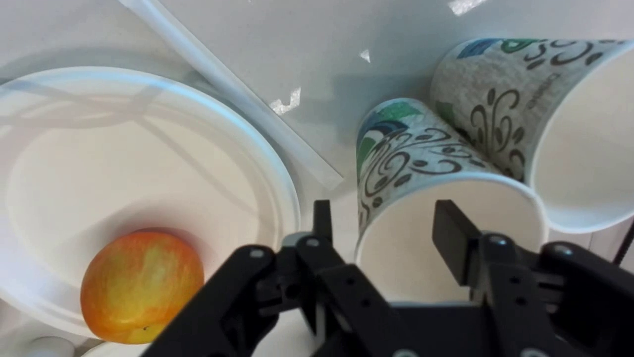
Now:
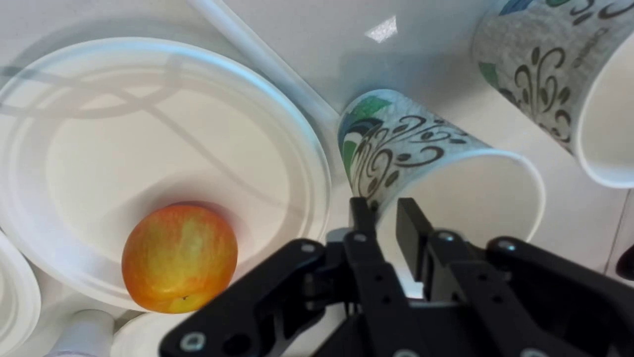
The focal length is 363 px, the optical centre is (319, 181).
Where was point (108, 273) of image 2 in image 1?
[68, 300]
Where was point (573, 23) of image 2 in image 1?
[527, 67]
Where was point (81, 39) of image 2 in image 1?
[48, 66]
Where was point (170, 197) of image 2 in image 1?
[137, 223]
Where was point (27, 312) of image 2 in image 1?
out of view
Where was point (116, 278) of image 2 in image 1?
[76, 306]
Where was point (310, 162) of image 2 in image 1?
[279, 191]
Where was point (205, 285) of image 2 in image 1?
[166, 315]
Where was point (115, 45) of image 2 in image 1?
[81, 73]
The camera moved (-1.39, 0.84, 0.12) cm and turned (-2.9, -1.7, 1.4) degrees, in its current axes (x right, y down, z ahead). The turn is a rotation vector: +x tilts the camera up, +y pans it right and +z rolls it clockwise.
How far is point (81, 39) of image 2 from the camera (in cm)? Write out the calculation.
Match in image 1: (48, 66)
Lens distortion: small
Without the rotation = (48, 66) rotated by (2.9, 1.7, -1.4) degrees = (57, 55)
Shift in x = 57 − 81 = -24 px
Pixels from centre = 57 − 319 = -262 px
Depth = (focal length × move right − pixels from centre × move ahead) ÷ shift = (363 × (-1.39) − (-262) × 0.12) ÷ (-24) = (-504.57 − (-31.44)) ÷ (-24) = -473.13 ÷ (-24) = 19.7 cm
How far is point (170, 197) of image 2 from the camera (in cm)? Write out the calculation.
Match in image 1: (137, 223)
Lens distortion: small
Without the rotation = (137, 223) rotated by (2.9, 1.7, -1.4) degrees = (152, 208)
Shift in x = 152 − 170 = -18 px
Pixels from centre = 152 − 319 = -167 px
Depth = (focal length × move right − pixels from centre × move ahead) ÷ shift = (363 × (-1.39) − (-167) × 0.12) ÷ (-18) = (-504.57 − (-20.04)) ÷ (-18) = -484.53 ÷ (-18) = 26.9 cm
